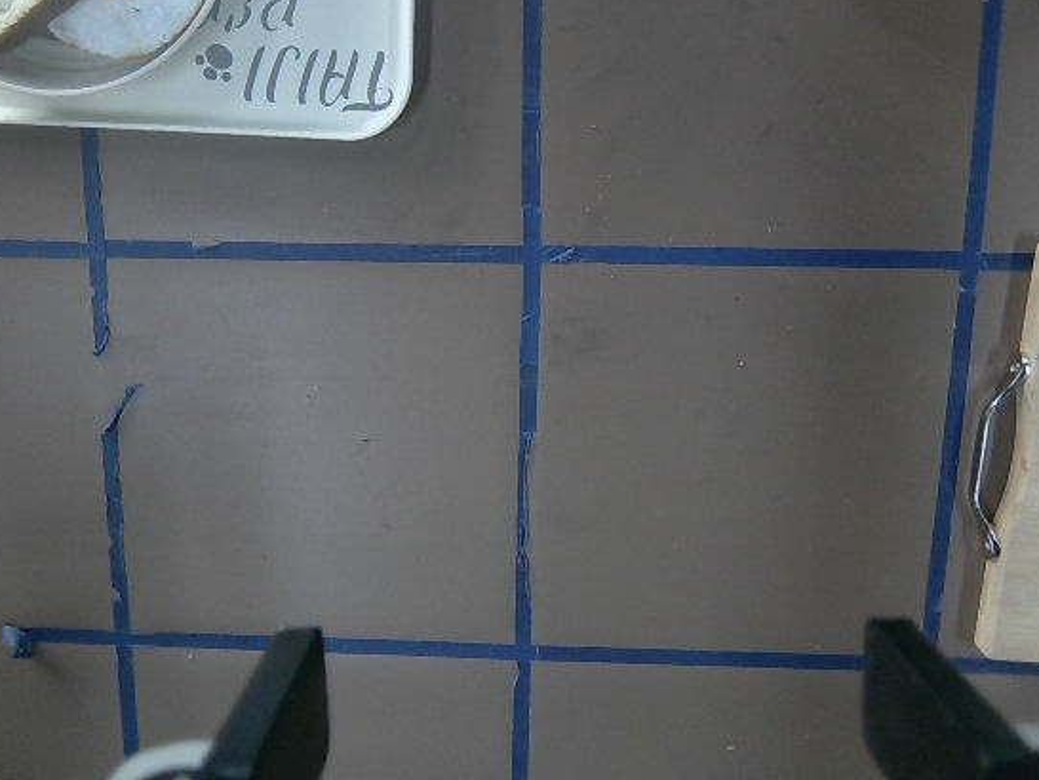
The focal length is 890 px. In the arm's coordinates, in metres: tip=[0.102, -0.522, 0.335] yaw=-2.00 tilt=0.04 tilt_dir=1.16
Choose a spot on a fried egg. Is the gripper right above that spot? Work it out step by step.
Fried egg: at (145, 4)
Where the gripper would land: (573, 358)
Error right in the picture ≈ -0.223 m
Error up in the picture ≈ 0.196 m
Picture right, in the arm's axes = (cos(yaw), sin(yaw)) = (cos(-2.00), sin(-2.00)) = (-0.416, -0.909)
Picture up, in the arm's axes = (-sin(yaw), cos(yaw)) = (0.909, -0.416)
Move = error right * picture right + error up * picture up = -0.223 * (-0.416, -0.909) + 0.196 * (0.909, -0.416) = (0.271, 0.121) m
Goal = tip + move = (0.102, -0.522) + (0.271, 0.121) = (0.373, -0.401) m
Distance to move = sqrt(0.271^2 + 0.121^2) = 0.297 m
Lined up (within 0.02 m)? 0.297 >= 0.02, so no
